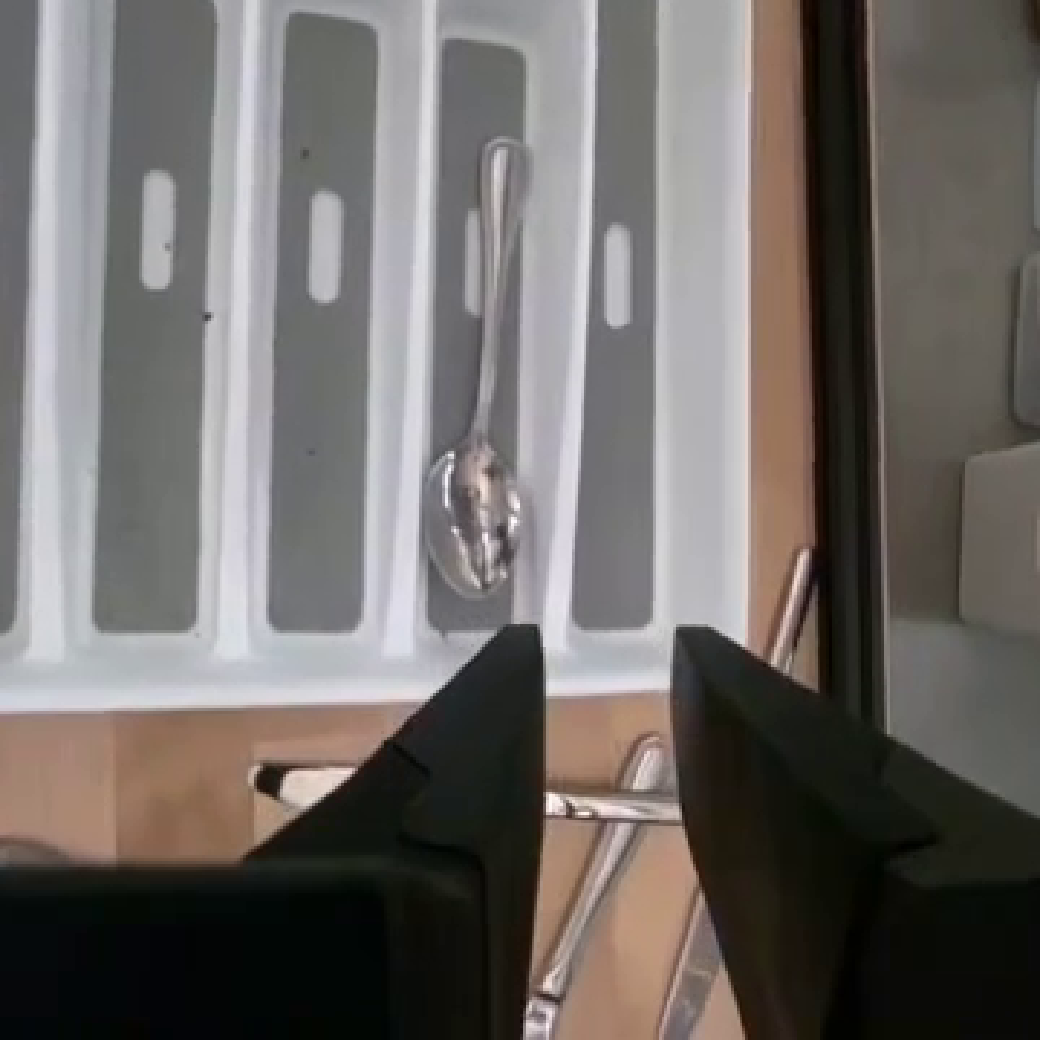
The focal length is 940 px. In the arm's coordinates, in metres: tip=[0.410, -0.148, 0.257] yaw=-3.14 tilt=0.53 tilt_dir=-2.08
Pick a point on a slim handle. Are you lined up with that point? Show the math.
Slim handle: pixel (504, 157)
Where the gripper would land: (356, 626)
Offset right in the picture ≈ 0.052 m
Offset up in the picture ≈ 0.186 m
Picture right, in the arm's axes = (cos(yaw), sin(yaw)) = (cos(-3.14), sin(-3.14)) = (-1.000, -0.002)
Picture up, in the arm's axes = (-sin(yaw), cos(yaw)) = (0.002, -1.000)
Move = offset right × picture right + offset up × picture up = 0.052 × (-1.000, -0.002) + 0.186 × (0.002, -1.000) = (-0.052, -0.186) m
Target = tip + move = (0.410, -0.148) + (-0.052, -0.186) = (0.358, -0.334) m
Length of the move = √((-0.052)² + (-0.186)²) = 0.193 m
Lined up (within 0.02 m)? 0.193 ≥ 0.02, so no
